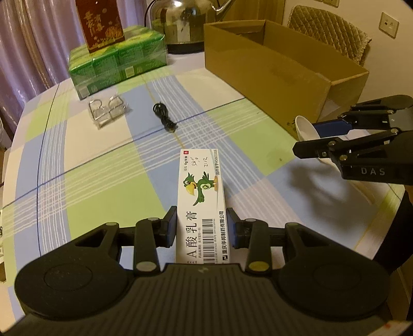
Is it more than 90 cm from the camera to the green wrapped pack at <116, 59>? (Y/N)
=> N
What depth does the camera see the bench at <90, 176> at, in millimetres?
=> 276 mm
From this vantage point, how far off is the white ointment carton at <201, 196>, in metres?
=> 0.150 m
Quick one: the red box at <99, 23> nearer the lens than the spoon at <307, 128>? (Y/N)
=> N
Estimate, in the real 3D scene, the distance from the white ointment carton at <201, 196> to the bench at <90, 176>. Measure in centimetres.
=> 22.2 cm
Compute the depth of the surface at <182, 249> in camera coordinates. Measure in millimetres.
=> 123 mm
